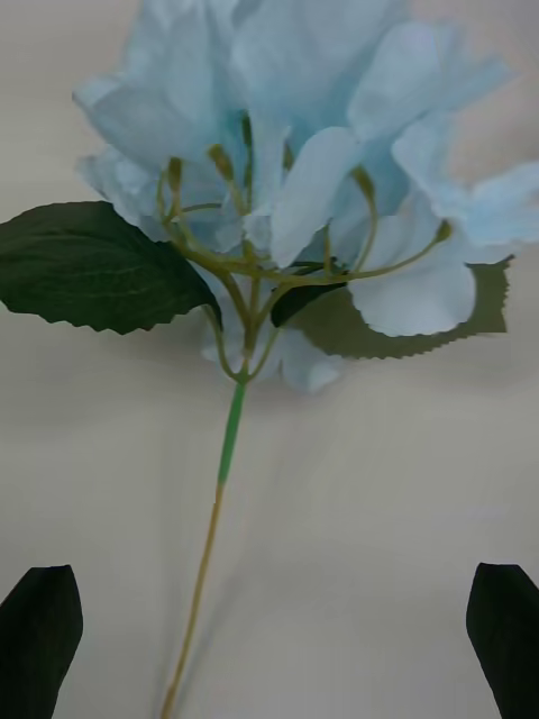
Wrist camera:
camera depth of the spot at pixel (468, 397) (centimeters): 20.4
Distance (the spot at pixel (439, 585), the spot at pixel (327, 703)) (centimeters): 8.1
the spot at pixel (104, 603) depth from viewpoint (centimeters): 22.0
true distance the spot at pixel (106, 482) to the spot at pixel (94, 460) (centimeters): 1.2
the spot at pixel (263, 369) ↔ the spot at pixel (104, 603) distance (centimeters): 14.3
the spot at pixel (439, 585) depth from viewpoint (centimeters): 20.8
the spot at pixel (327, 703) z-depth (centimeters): 21.4
